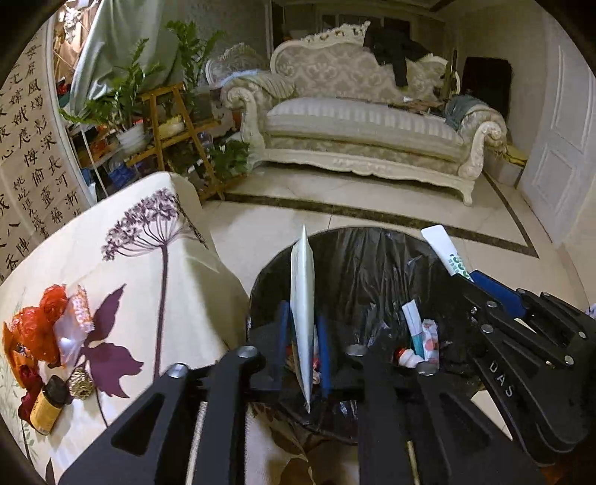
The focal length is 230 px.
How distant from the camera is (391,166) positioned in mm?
1291

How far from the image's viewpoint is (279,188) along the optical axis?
140.2 centimetres

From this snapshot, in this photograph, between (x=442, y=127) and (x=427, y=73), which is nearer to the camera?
(x=442, y=127)

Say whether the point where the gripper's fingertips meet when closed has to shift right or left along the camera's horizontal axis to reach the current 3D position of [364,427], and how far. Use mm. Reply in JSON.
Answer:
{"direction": "right", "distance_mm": 18}

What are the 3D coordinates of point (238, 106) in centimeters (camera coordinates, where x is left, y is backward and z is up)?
(40.6, -124.0, 94.0)

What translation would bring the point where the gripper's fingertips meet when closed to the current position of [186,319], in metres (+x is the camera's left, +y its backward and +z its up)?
(0.078, -0.007, -0.012)

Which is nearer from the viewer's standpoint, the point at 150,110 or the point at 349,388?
the point at 349,388

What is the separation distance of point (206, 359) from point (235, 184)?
147.7 centimetres

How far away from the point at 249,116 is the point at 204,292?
1447mm

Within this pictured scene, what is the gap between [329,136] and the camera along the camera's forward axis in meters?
1.24

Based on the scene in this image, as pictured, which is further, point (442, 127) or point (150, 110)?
point (442, 127)

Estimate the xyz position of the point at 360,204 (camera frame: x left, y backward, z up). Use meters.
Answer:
(-0.344, -1.274, 0.266)

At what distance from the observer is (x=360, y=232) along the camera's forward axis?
0.31 metres

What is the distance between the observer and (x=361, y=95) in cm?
146.6

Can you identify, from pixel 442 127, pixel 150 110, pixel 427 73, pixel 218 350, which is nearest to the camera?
pixel 218 350

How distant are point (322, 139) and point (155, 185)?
1219 millimetres

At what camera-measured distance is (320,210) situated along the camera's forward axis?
48.88 inches

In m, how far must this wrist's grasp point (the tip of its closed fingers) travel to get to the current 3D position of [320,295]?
0.19

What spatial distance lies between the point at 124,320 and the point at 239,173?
1283 millimetres

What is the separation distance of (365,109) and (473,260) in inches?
41.19

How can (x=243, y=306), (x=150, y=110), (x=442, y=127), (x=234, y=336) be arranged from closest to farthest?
(x=234, y=336)
(x=243, y=306)
(x=150, y=110)
(x=442, y=127)

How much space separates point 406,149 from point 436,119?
30.9 cm

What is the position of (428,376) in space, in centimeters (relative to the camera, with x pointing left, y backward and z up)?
(-4.4, -6.1, -4.3)

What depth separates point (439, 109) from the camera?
3.789 ft

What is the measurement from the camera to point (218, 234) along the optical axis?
1.13 meters

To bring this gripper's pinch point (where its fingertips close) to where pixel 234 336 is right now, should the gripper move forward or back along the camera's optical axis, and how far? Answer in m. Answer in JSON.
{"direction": "forward", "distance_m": 0.040}

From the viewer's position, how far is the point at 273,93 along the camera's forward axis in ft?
4.17
